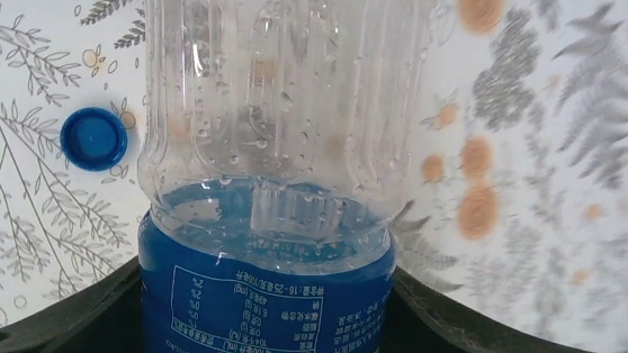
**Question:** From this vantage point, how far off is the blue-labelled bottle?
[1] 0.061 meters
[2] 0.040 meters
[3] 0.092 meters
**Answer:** [3] 0.092 meters

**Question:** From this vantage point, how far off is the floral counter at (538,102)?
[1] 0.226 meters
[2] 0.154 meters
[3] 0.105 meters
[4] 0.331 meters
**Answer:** [4] 0.331 meters

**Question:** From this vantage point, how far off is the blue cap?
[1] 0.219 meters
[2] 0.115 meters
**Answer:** [1] 0.219 meters

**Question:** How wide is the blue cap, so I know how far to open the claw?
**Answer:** 0.031 meters

